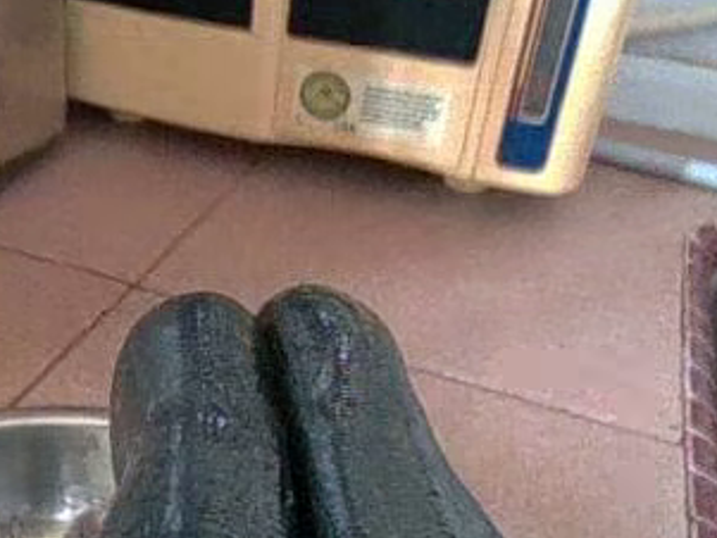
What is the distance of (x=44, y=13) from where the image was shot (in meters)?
0.353

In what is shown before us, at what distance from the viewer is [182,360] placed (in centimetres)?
8.1

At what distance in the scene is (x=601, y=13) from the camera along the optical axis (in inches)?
13.87

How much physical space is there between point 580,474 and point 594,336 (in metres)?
0.075

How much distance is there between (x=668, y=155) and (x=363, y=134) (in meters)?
0.165

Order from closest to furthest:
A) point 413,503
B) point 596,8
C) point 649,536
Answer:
1. point 413,503
2. point 649,536
3. point 596,8

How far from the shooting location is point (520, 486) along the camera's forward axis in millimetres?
275

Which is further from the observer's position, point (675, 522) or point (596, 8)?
point (596, 8)

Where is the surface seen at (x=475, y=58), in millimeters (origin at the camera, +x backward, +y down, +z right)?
(-363, -76, 41)

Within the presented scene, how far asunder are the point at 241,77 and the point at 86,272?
106 mm

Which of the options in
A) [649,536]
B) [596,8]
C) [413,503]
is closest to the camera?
[413,503]

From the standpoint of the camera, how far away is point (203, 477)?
6.7 cm

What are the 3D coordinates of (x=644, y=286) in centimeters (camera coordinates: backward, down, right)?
(-38.5, 0.7, 10.6)

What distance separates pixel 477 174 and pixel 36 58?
17.5 cm

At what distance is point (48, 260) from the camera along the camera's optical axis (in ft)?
1.084

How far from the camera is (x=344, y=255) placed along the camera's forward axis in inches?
14.43

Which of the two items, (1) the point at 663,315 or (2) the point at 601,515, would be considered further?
(1) the point at 663,315

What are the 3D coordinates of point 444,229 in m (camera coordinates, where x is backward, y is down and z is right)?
(-0.395, -0.015, 0.033)

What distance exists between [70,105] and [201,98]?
0.082m

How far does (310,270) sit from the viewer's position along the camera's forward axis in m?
0.353

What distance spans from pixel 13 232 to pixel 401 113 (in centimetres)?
15.3

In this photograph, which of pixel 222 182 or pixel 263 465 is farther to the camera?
pixel 222 182

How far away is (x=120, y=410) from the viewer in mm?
90
